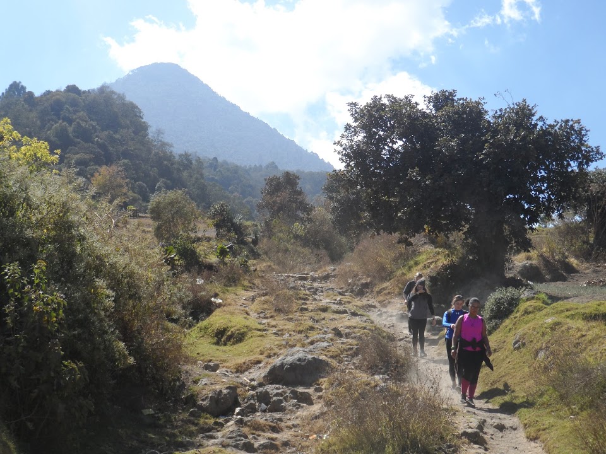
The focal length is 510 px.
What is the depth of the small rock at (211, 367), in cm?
1064.8
